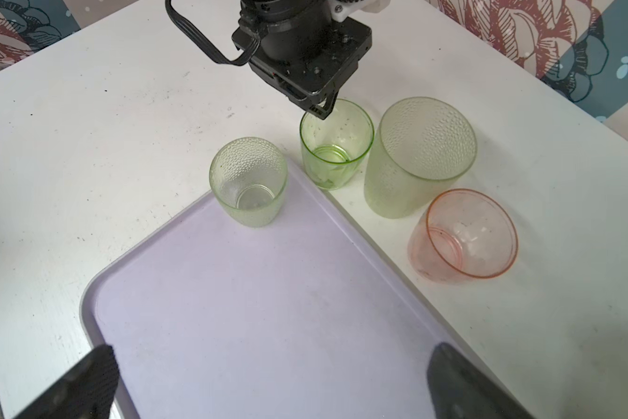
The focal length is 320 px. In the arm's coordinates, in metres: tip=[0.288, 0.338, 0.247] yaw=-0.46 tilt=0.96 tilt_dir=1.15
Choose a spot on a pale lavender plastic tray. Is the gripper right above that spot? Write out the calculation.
Pale lavender plastic tray: pixel (273, 338)
Where the gripper would land: (282, 360)
Error right in the image ≈ -0.009 m
Error up in the image ≈ 0.018 m
Image right, in the arm's axes = (cos(yaw), sin(yaw)) = (cos(-0.46), sin(-0.46)) = (0.896, -0.444)
Image up, in the arm's axes = (-sin(yaw), cos(yaw)) = (0.444, 0.896)
Move = error right × image right + error up × image up = -0.009 × (0.896, -0.444) + 0.018 × (0.444, 0.896) = (0.000, 0.020) m
New position = tip + move = (0.288, 0.338) + (0.000, 0.020) = (0.288, 0.358) m
Length of the move = √(0.000² + 0.020²) = 0.02000 m
Lined up (within 0.02 m)? 0.02000 ≥ 0.02, so no
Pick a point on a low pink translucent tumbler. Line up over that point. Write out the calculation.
Low pink translucent tumbler: pixel (464, 242)
Where the gripper would land: (282, 360)
Error right in the image ≈ 0.190 m
Error up in the image ≈ 0.100 m
Image right, in the arm's axes = (cos(yaw), sin(yaw)) = (cos(-0.46), sin(-0.46)) = (0.896, -0.444)
Image up, in the arm's axes = (-sin(yaw), cos(yaw)) = (0.444, 0.896)
Move = error right × image right + error up × image up = 0.190 × (0.896, -0.444) + 0.100 × (0.444, 0.896) = (0.215, 0.005) m
New position = tip + move = (0.288, 0.338) + (0.215, 0.005) = (0.503, 0.343) m
Length of the move = √(0.215² + 0.005²) = 0.215 m
Lined up before moving (within 0.02 m)? 0.215 ≥ 0.02, so no
